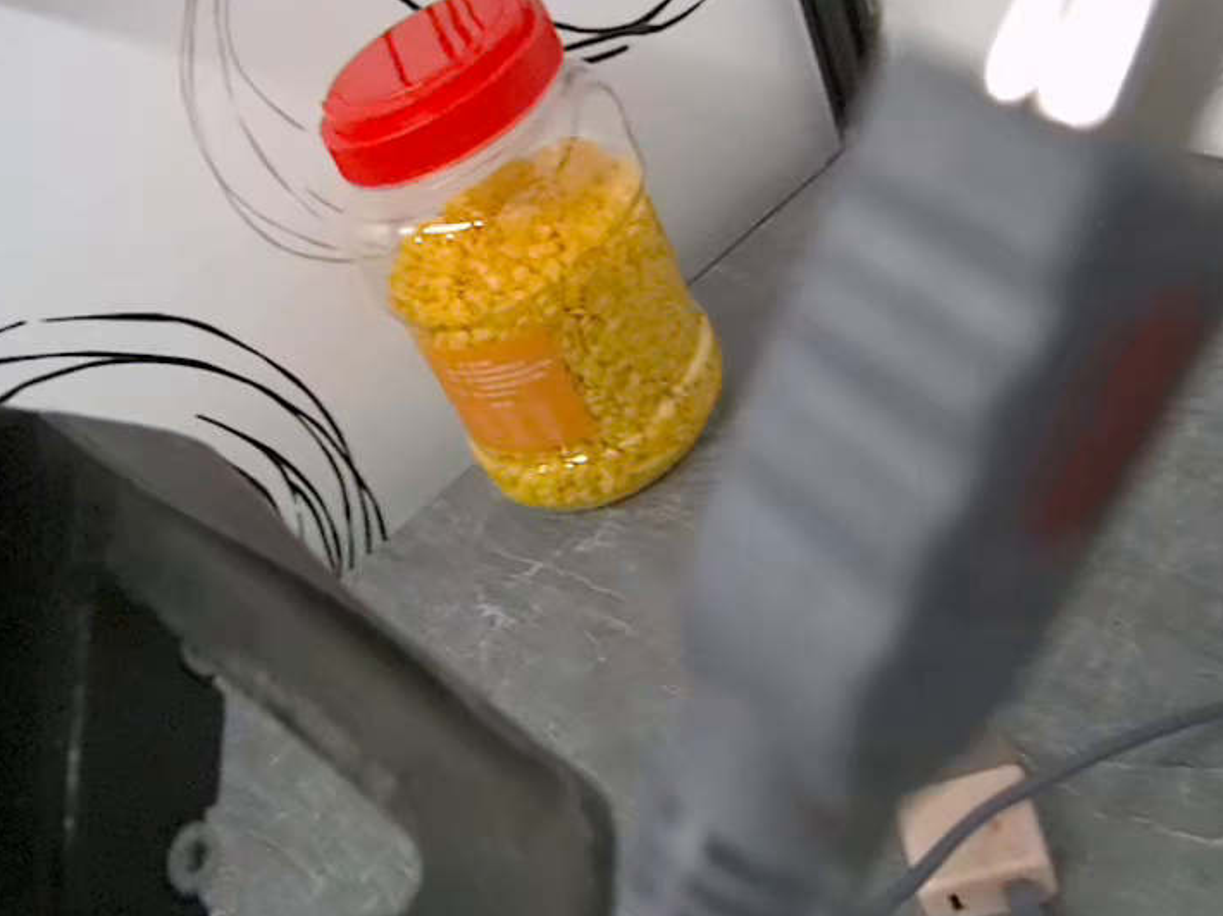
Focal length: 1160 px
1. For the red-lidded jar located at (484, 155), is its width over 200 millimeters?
Nope
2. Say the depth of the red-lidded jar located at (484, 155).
The depth is 0.470 meters.
